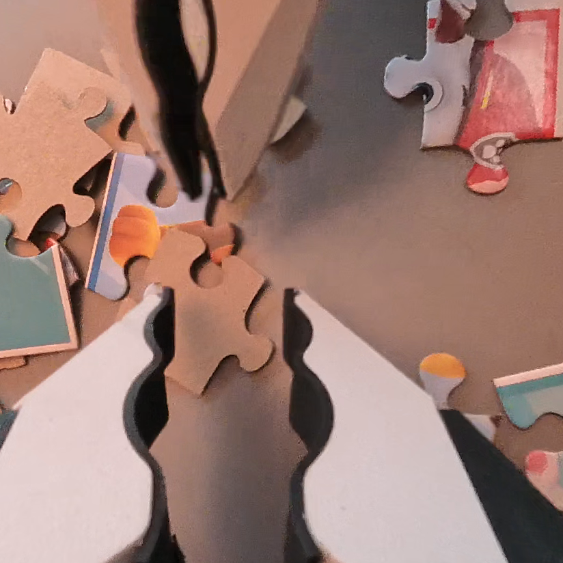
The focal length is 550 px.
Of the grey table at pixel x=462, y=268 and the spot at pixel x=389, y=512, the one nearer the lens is the spot at pixel x=389, y=512.
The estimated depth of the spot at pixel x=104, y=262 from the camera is 168 millimetres.
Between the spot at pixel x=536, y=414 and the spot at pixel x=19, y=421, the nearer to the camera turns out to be the spot at pixel x=19, y=421.
